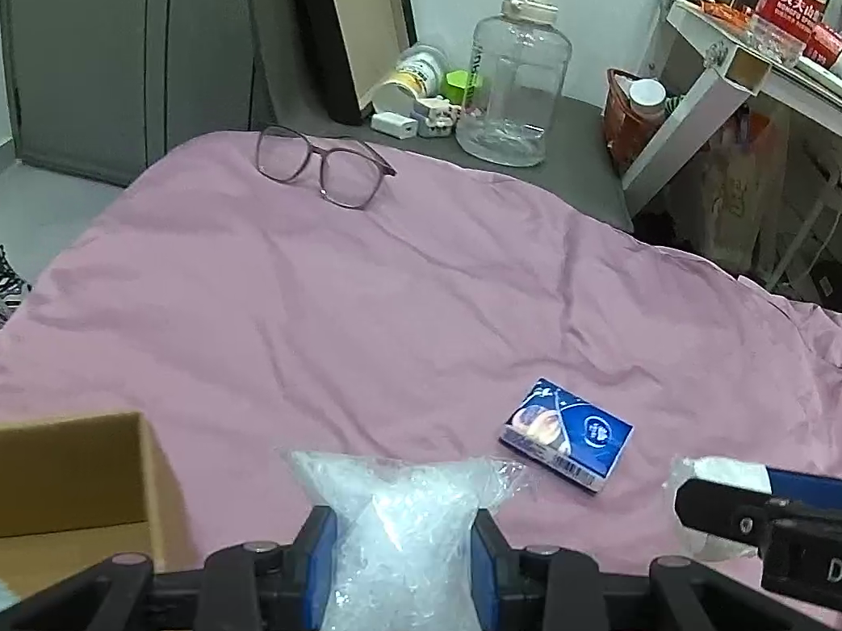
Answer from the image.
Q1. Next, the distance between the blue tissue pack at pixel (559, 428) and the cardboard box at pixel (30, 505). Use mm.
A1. It's about 305 millimetres.

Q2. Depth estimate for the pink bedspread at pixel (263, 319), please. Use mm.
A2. Around 401 millimetres.

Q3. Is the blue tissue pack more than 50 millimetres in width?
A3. yes

